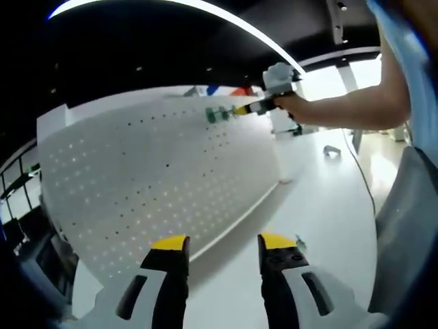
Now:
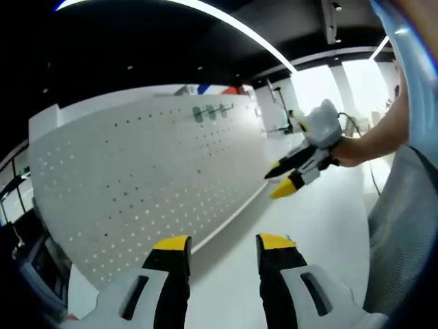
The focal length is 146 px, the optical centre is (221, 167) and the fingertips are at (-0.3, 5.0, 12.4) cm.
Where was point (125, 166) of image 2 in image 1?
[138, 166]
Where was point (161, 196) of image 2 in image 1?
[174, 195]
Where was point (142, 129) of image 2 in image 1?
[152, 130]
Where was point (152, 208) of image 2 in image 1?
[164, 206]
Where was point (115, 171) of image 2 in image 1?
[127, 170]
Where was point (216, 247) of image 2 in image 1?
[227, 246]
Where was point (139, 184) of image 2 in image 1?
[151, 183]
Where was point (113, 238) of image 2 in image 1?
[124, 236]
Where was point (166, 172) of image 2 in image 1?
[177, 172]
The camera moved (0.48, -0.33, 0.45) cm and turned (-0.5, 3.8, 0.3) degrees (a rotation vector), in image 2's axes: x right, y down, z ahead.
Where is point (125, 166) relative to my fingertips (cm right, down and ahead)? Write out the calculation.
In image 1: (138, 166)
Lens distortion: too large to triangulate
Depth: about 22.9 cm
Right of the camera: about -17.9 cm
Down from the camera: about -0.2 cm
Offset = (right, down, depth) - fingertips = (-17.9, -0.2, 22.9) - (-0.3, 5.0, 12.4) = (-17.6, -5.2, 10.5) cm
Between the fingers? no
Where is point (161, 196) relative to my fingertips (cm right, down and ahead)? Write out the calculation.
In image 1: (174, 195)
Lens distortion: small
With the camera's turn undone = (174, 195) rotated by (0.5, -3.8, -0.3) degrees = (163, 195)
Disparity in x = 163 - 161 = 2 px, too small to triangulate
Depth: about 28.0 cm
Right of the camera: about -12.4 cm
Down from the camera: about 5.9 cm
Offset = (right, down, depth) - fingertips = (-12.4, 5.9, 28.0) - (-0.3, 5.0, 12.4) = (-12.1, 0.9, 15.6) cm
Between the fingers? no
